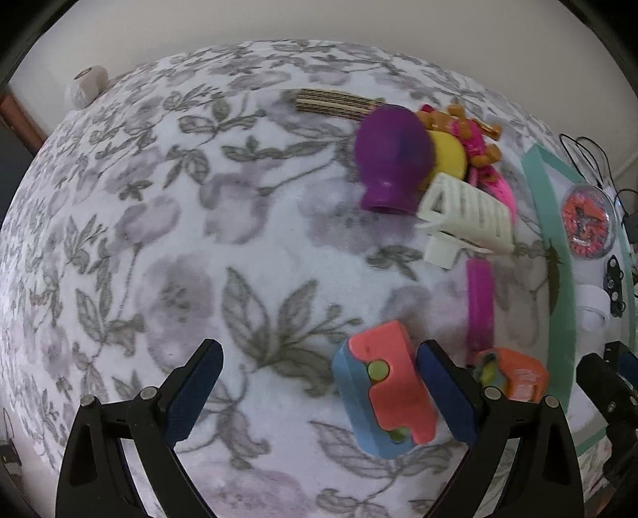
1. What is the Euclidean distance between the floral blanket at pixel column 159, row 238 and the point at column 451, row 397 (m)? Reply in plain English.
The 3D distance between the floral blanket at pixel column 159, row 238 and the point at column 451, row 397 comes to 0.192 m.
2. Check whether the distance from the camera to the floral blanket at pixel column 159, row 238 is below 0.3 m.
yes
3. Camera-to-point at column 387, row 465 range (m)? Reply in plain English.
Measured from the camera, the point at column 387, row 465 is 0.106 m away.
